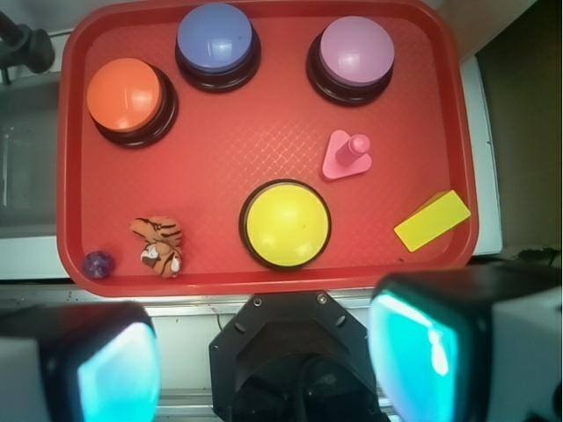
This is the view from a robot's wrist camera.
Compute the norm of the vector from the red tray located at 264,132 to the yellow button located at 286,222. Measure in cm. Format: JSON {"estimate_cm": 9.9}
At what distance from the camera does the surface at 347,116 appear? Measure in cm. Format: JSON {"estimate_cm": 29.1}
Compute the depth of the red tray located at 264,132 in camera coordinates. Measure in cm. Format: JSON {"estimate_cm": 28.6}
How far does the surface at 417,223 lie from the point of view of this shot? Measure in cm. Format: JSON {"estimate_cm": 27.9}
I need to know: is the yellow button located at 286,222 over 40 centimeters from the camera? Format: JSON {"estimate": false}
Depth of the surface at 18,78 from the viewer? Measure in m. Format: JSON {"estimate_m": 0.284}
